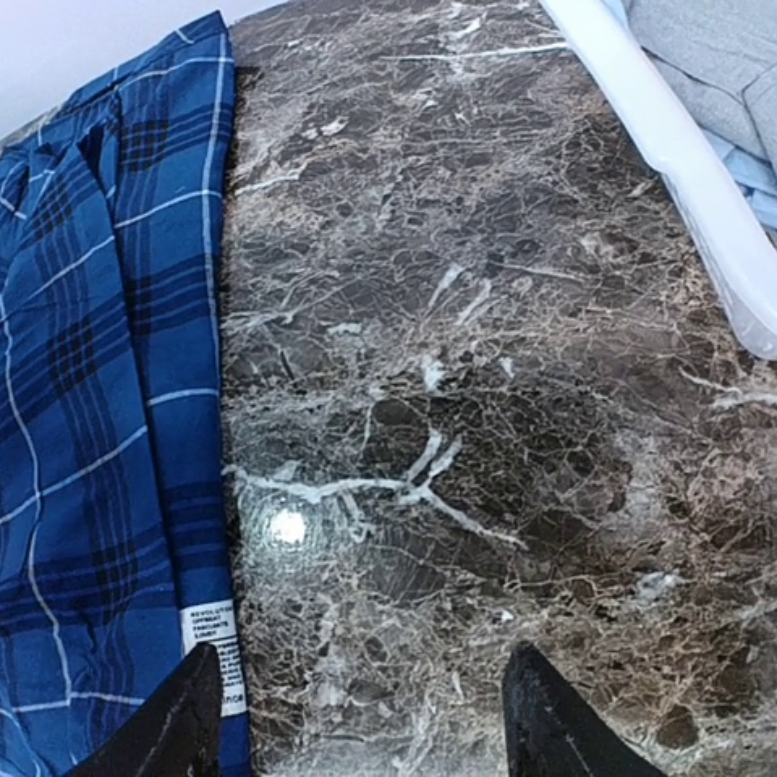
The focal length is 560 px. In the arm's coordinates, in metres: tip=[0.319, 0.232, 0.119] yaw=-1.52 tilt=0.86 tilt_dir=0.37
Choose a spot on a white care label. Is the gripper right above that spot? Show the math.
White care label: pixel (204, 622)
Going straight down, the gripper lands at: (466, 626)
Gap right in the picture ≈ -0.107 m
Gap up in the picture ≈ -0.001 m
Picture right, in the arm's axes = (cos(yaw), sin(yaw)) = (cos(-1.52), sin(-1.52)) = (0.051, -0.999)
Picture up, in the arm's axes = (-sin(yaw), cos(yaw)) = (0.999, 0.051)
Move = gap right × picture right + gap up × picture up = -0.107 × (0.051, -0.999) + (-0.001) × (0.999, 0.051) = (-0.006, 0.107) m
Target = tip + move = (0.319, 0.232) + (-0.006, 0.107) = (0.313, 0.339) m
Distance to move = √((-0.006)² + 0.107²) = 0.107 m
Lined up (within 0.02 m)? 0.107 ≥ 0.02, so no
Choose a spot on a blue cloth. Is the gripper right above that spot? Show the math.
Blue cloth: pixel (78, 525)
Going straight down, the gripper lands at: (466, 626)
Gap right in the picture ≈ -0.187 m
Gap up in the picture ≈ 0.041 m
Picture right, in the arm's axes = (cos(yaw), sin(yaw)) = (cos(-1.52), sin(-1.52)) = (0.051, -0.999)
Picture up, in the arm's axes = (-sin(yaw), cos(yaw)) = (0.999, 0.051)
Move = gap right × picture right + gap up × picture up = -0.187 × (0.051, -0.999) + 0.041 × (0.999, 0.051) = (0.031, 0.189) m
Target = tip + move = (0.319, 0.232) + (0.031, 0.189) = (0.350, 0.421) m
Distance to move = √(0.031² + 0.189²) = 0.192 m
Lined up (within 0.02 m)? 0.192 ≥ 0.02, so no
